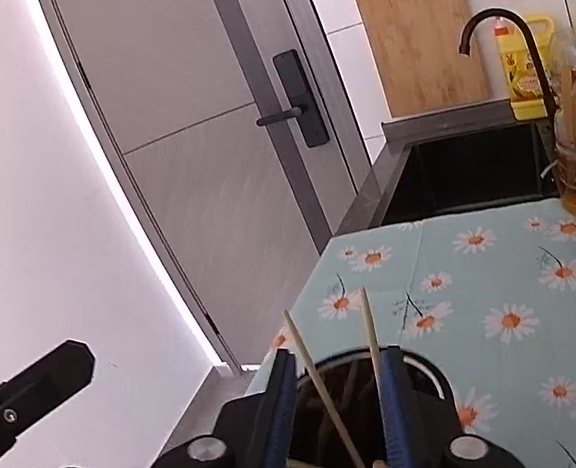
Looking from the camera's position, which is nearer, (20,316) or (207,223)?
(20,316)

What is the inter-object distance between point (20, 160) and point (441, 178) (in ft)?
4.263

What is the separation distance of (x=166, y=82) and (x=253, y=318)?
0.939m

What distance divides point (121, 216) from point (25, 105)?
0.566 m

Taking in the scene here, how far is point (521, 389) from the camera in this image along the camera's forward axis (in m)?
0.365

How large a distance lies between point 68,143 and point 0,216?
1.260ft

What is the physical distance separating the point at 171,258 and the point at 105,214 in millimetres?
311

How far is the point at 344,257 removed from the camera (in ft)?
2.354

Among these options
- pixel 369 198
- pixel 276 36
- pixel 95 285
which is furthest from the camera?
pixel 95 285

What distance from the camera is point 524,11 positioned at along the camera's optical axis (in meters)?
0.877

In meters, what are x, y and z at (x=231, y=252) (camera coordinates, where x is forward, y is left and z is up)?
(1.639, 0.201, -0.065)

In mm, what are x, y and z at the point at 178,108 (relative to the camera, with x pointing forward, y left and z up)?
(1405, 353, 398)

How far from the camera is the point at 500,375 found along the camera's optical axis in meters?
0.392

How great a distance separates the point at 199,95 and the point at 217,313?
0.887m

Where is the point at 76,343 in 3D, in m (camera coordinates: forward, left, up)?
(0.165, 0.085, -0.042)

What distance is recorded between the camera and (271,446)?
8.4 cm

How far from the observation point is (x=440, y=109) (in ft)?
3.496

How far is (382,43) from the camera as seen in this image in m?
1.035

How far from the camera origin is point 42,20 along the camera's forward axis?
1.386 metres

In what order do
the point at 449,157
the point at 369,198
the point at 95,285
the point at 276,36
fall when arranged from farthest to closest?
the point at 95,285 > the point at 276,36 > the point at 449,157 > the point at 369,198

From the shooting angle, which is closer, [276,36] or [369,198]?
[369,198]

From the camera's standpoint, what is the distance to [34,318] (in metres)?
1.310

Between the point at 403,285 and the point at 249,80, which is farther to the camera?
the point at 249,80
